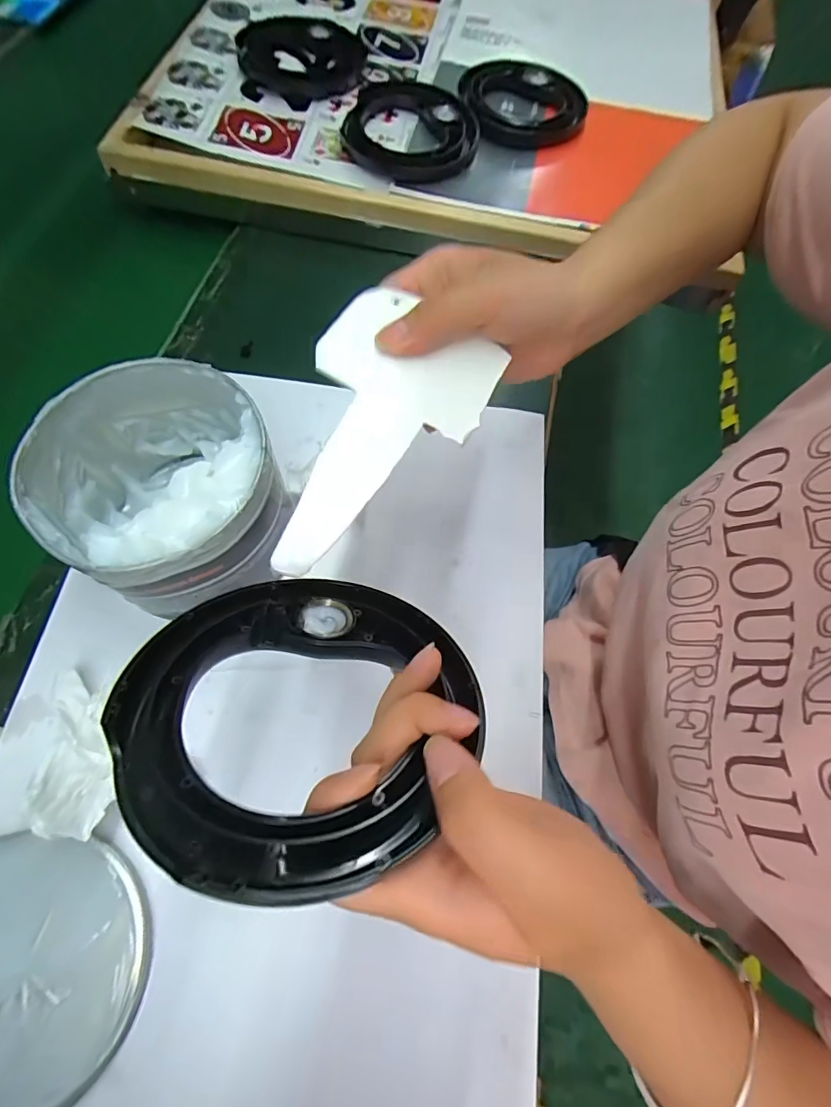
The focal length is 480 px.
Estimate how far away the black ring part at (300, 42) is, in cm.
48.7
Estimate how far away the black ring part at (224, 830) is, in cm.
18.4
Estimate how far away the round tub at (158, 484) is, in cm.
29.4
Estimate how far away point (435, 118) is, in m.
0.45
